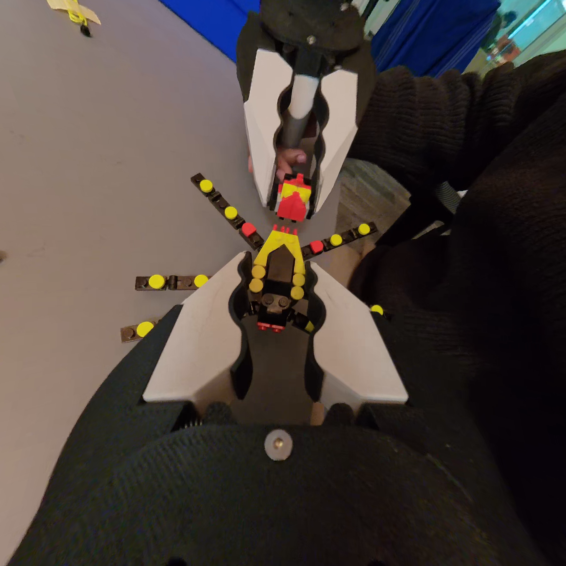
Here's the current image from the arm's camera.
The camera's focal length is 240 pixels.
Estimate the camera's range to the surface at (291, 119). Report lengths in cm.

Depth: 19 cm.

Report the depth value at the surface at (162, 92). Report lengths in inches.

9 in, roughly.

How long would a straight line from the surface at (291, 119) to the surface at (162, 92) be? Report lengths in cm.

Straight line: 13 cm.

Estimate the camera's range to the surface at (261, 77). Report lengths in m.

About 0.15 m from the camera.

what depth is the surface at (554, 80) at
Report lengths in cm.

About 22 cm from the camera.

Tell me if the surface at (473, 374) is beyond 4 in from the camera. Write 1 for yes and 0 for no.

1

